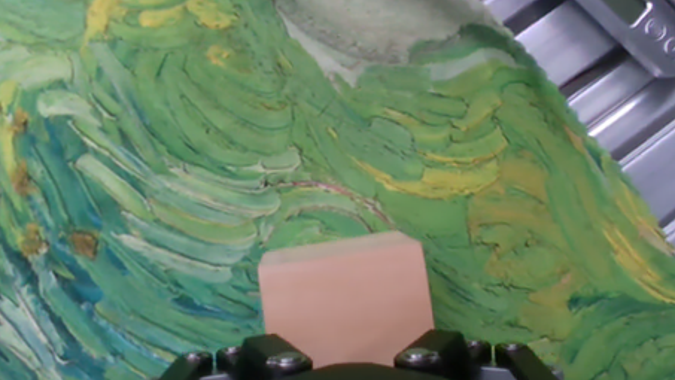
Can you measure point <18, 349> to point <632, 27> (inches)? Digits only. 11.9
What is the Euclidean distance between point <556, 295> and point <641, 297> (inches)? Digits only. 1.6
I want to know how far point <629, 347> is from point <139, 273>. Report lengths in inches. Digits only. 8.8
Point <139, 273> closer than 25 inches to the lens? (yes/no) yes
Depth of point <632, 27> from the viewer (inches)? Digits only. 11.7
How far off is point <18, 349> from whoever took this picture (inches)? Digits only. 11.5
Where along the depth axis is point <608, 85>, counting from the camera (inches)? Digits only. 12.3
